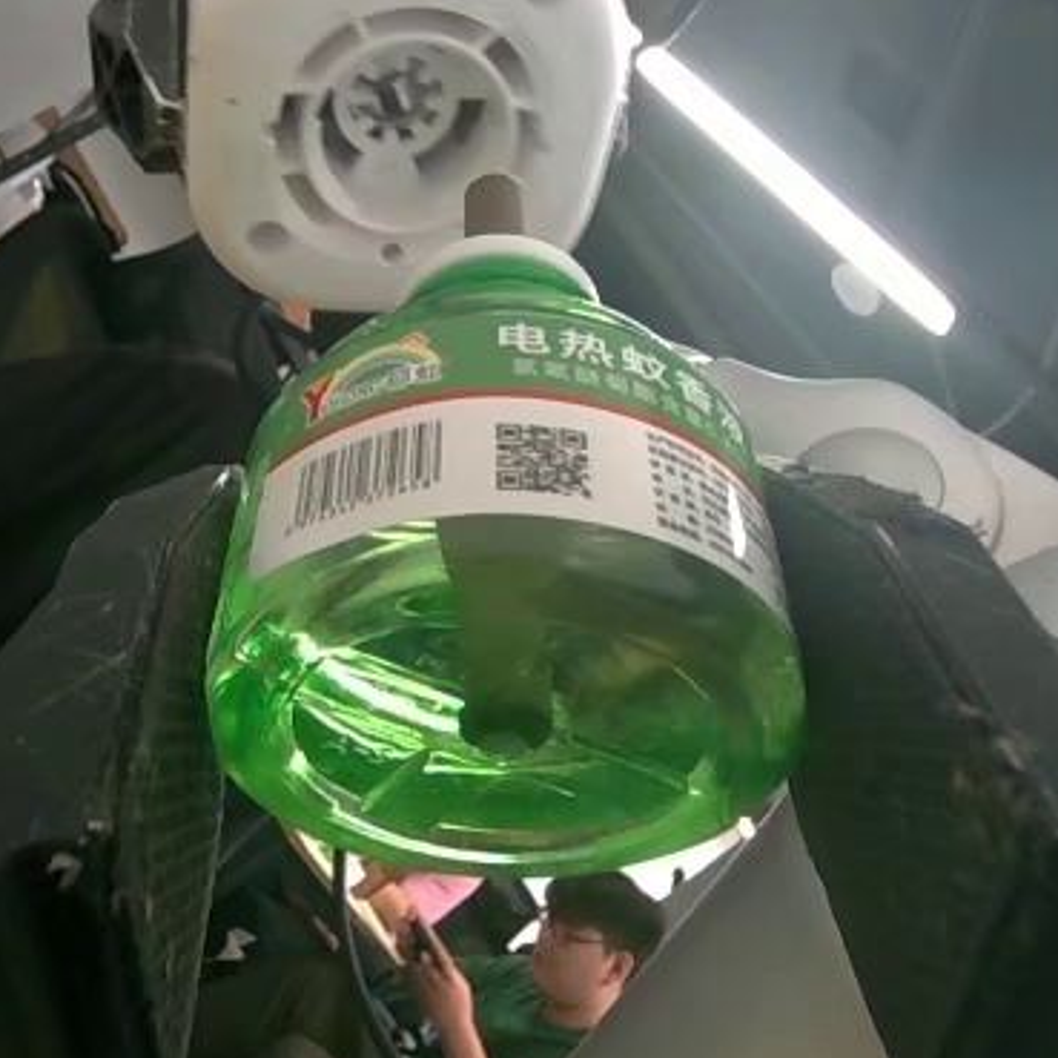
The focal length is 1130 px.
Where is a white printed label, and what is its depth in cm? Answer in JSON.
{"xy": [494, 454], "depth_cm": 7.5}
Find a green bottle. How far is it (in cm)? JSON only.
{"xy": [500, 640], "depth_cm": 7.8}
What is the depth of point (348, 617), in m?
0.08
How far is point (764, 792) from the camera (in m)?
0.08
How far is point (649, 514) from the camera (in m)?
0.07
